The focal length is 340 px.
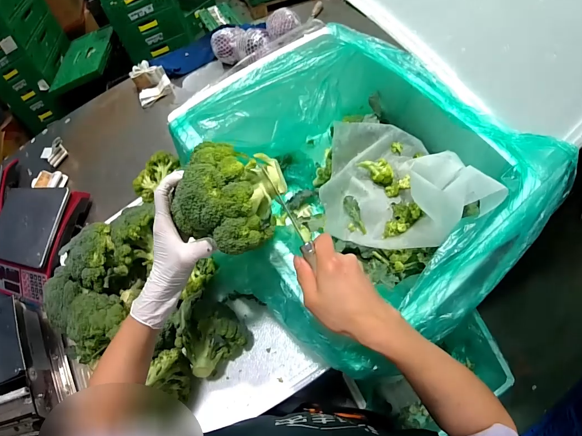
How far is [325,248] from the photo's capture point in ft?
1.17

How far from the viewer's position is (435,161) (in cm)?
47.0

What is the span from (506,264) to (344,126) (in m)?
0.38

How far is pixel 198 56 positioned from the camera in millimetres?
1020

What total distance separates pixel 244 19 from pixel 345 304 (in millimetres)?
2332

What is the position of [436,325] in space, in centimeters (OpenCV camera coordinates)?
(18.4, 13.3, 38.5)

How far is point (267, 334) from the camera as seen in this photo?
610mm

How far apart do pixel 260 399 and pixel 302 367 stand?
9.6 cm

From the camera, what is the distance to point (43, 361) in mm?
533

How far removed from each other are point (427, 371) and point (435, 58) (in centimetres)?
53.8

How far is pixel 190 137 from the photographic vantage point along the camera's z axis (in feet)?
1.86

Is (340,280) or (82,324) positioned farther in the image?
(82,324)

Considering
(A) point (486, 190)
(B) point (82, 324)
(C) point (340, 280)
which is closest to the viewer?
(C) point (340, 280)

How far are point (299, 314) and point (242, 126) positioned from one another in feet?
1.16

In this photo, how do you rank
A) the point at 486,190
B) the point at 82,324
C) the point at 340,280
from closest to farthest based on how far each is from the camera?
the point at 340,280
the point at 486,190
the point at 82,324

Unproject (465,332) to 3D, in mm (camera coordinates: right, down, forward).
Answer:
(662, 428, 1111)

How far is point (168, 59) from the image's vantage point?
1027 millimetres

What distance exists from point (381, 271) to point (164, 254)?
31.8 centimetres

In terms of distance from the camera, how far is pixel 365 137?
2.026 ft

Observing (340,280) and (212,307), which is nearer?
(340,280)

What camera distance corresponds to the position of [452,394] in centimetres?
29.2

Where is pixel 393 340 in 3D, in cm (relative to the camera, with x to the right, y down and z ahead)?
(10.3, 12.0, 31.1)
